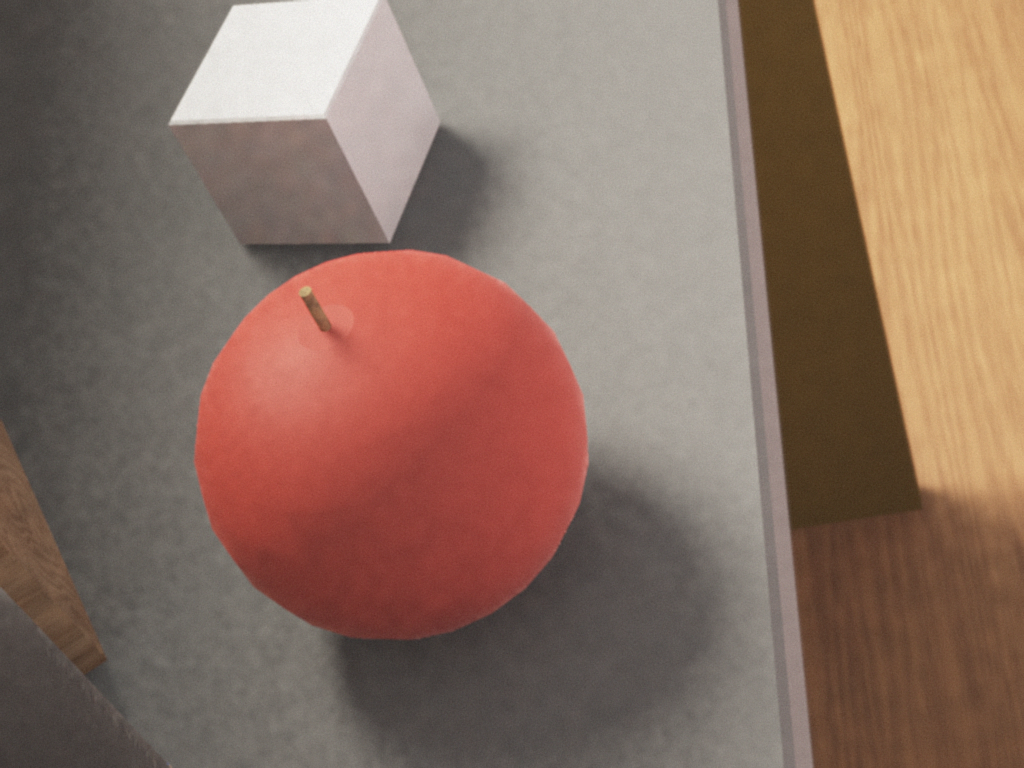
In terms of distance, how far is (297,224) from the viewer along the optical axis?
1.484ft

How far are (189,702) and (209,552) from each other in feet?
0.130

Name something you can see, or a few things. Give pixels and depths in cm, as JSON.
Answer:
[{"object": "block", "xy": [308, 122], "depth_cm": 41.9}]

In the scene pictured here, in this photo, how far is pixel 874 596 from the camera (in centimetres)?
113.4

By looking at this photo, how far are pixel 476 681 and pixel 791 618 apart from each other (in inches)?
2.65

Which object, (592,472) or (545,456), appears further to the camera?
(592,472)

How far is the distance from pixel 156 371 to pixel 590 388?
0.395 feet

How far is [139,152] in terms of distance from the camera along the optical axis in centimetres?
50.9

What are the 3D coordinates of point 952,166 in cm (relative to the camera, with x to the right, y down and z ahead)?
(34.8, -17.2, 136.0)

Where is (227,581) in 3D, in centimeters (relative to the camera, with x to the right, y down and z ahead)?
(-6.5, 4.5, 39.2)

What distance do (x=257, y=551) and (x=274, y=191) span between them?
143 mm

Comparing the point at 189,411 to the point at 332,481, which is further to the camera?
the point at 189,411

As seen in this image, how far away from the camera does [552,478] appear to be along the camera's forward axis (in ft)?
1.082

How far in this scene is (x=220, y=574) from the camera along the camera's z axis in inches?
15.50

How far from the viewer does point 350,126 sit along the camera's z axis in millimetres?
427

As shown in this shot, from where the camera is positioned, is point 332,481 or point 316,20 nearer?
point 332,481

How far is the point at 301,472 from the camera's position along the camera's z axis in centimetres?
31.6

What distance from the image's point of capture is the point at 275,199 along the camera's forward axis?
1.465 ft
